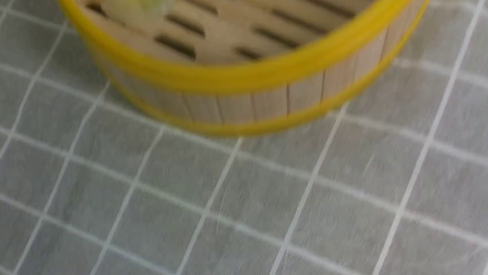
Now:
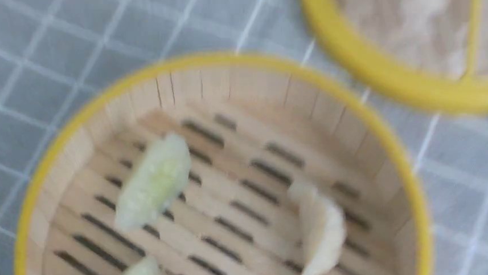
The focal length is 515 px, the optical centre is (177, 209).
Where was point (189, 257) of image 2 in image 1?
out of view
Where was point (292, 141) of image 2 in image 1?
out of view
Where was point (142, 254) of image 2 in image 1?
out of view
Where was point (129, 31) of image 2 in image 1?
out of view
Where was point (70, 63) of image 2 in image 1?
out of view
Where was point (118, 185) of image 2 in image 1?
out of view
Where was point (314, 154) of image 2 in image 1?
out of view
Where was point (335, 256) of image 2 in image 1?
out of view
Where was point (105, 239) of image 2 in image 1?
out of view
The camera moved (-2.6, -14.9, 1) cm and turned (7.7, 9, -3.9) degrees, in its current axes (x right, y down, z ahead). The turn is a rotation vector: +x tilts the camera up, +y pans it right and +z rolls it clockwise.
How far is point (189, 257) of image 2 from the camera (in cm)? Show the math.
In image 1: out of view, so can't triangulate
Depth by eye ≈ 31.9 cm
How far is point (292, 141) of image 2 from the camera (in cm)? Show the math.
In image 1: out of view, so can't triangulate
Depth by eye ≈ 32.9 cm
